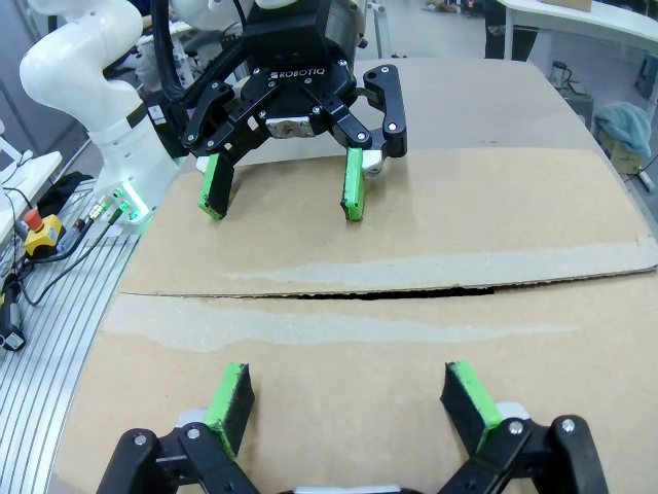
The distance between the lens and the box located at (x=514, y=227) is 20.0 cm.
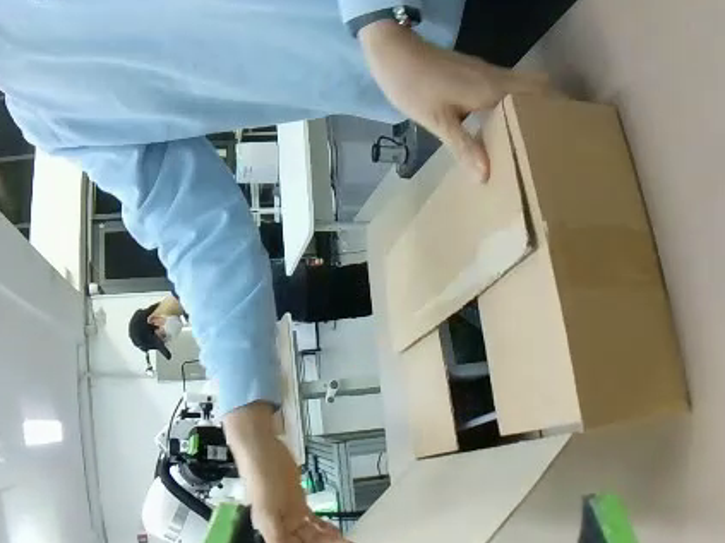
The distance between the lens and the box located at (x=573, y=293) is 40.5 cm.
